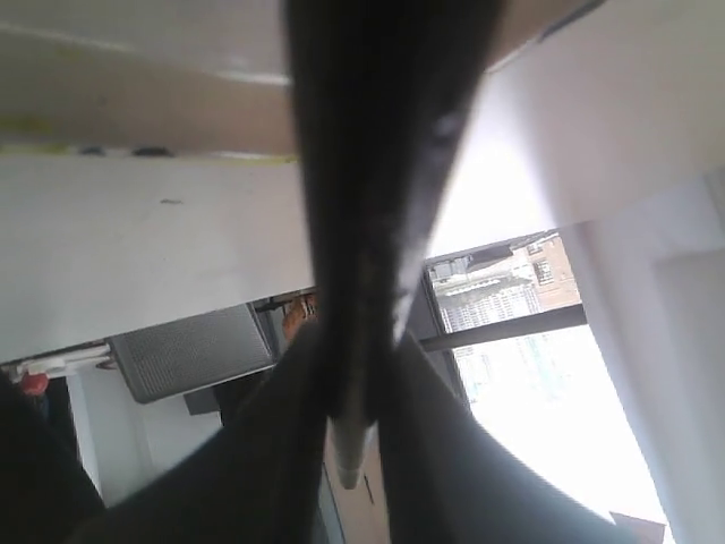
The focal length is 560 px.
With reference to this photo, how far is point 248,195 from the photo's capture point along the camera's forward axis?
0.613 feet

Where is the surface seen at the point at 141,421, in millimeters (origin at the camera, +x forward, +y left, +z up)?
(3630, 1413, -1142)

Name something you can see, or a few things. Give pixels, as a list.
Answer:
- long thin black brush (363, 285)

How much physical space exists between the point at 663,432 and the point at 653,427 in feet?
0.038

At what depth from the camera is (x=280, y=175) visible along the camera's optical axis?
178 millimetres

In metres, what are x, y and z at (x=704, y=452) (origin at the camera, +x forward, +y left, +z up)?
(0.568, -0.347, -0.211)

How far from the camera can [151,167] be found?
14.5cm

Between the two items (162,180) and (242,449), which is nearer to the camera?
(242,449)

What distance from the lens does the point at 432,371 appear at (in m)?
0.099

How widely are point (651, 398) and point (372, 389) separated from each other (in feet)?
2.018

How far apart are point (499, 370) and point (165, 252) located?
3.470m

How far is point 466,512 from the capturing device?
61mm

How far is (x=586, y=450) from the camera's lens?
3210 millimetres

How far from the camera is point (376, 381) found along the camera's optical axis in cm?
10.4

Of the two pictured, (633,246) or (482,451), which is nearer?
(482,451)

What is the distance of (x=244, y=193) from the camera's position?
0.600 ft

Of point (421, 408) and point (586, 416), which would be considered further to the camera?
point (586, 416)

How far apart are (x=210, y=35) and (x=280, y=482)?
7.8 centimetres
